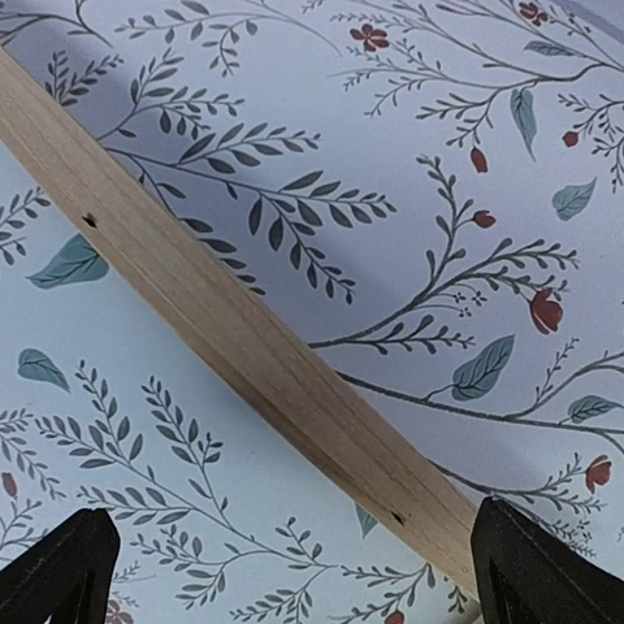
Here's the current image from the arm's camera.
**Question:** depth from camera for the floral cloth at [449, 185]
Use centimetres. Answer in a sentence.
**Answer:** The distance from the camera to the floral cloth is 15.0 centimeters.

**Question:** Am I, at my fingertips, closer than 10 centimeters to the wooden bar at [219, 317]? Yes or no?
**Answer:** Yes

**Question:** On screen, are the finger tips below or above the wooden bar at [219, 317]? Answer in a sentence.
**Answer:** In the image, the finger tips are below the wooden bar at [219, 317].

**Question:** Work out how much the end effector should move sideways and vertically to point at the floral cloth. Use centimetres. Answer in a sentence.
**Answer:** Relative to where the gripper currently aims, the floral cloth lies 5.8 centimeters to the right and 6.4 centimeters up.

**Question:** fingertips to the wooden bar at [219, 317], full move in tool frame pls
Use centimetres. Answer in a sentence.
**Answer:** Measured from the fingertips in the gripper frame, the wooden bar at [219, 317] lies 1.9 centimeters to the left, 3.4 centimeters up and 4.6 centimeters forward.

